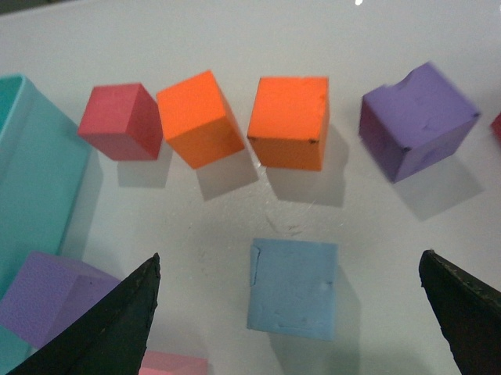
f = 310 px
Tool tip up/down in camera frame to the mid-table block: Down.
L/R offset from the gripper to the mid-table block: Right by 0.8 inches.
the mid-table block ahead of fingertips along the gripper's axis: 2.7 inches.
